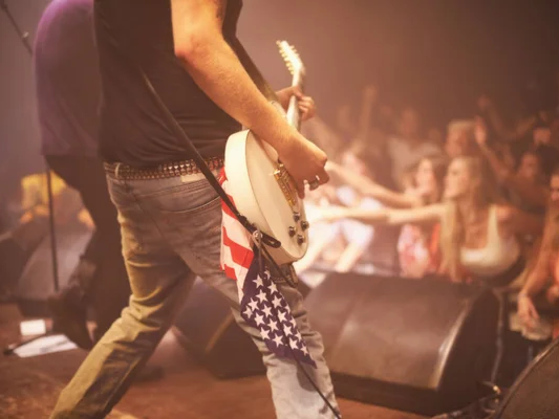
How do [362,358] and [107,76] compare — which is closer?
[107,76]

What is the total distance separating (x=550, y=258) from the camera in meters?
2.88

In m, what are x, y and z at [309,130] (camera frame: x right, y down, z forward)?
(0.18, -0.47, 3.64)

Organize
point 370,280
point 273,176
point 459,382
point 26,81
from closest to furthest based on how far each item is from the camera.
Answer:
point 273,176, point 459,382, point 370,280, point 26,81

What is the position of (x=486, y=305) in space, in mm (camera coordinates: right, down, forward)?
(890, 414, 2644)

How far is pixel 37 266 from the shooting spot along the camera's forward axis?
403 cm

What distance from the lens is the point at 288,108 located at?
1838mm

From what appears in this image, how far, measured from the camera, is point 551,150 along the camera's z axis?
2844 millimetres

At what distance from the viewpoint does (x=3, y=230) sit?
4.54 meters

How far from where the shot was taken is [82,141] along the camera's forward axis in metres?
2.71

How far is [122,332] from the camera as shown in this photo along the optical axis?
182 centimetres

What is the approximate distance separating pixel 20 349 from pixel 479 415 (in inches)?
92.1

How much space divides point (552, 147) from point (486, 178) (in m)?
0.35

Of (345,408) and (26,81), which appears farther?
(26,81)

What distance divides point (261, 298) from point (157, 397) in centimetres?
137

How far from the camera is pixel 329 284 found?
297 cm

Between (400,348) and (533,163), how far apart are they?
1.13 meters

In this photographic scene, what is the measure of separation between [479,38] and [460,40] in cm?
9

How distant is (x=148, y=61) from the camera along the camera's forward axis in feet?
5.06

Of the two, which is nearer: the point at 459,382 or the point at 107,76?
the point at 107,76

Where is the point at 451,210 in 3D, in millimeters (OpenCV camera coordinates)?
(902, 3, 3220)

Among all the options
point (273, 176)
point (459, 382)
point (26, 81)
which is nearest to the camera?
point (273, 176)

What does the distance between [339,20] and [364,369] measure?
1.89 metres
